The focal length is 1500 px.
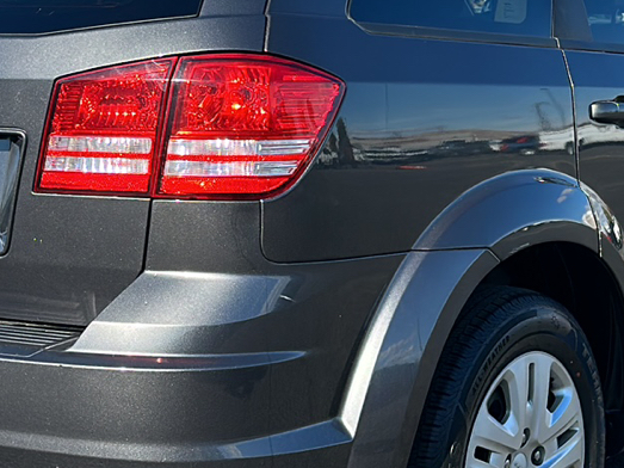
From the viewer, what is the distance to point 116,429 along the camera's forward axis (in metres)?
2.72

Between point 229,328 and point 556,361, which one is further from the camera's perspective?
point 556,361

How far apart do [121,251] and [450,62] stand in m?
0.83

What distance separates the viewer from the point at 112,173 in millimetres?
2783

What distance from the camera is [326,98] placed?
2.83 meters

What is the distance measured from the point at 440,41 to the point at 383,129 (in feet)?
1.10

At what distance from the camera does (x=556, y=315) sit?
334 cm

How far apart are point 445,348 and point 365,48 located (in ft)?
2.12

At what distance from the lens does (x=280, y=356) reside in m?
2.75

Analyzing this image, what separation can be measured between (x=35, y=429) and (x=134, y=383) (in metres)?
0.23

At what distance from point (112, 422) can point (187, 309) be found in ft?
0.80

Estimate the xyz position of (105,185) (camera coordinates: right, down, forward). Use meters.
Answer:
(-0.38, -0.09, 2.79)

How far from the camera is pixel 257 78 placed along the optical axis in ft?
9.05

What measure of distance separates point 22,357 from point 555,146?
4.26ft

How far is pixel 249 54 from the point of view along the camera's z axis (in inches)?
109

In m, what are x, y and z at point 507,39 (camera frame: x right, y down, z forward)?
(0.44, -0.44, 3.35)

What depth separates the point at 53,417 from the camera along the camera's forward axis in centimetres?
276

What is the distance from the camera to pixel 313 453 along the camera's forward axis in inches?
112

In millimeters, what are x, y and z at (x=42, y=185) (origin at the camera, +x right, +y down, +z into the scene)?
(-512, -92, 2855)

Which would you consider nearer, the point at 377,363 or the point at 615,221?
the point at 377,363
